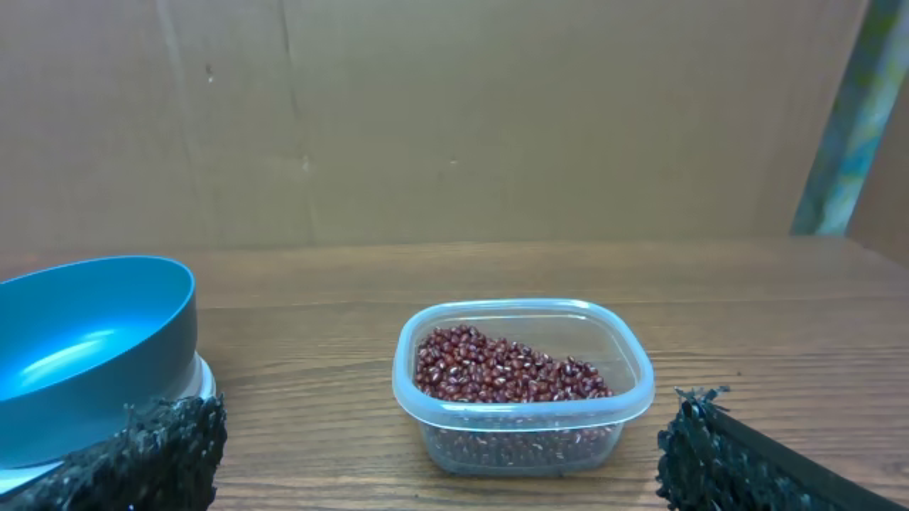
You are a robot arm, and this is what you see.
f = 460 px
Can you estimate how wide the bowl near [487, 439] actually is, in cm? Number only.
15.1
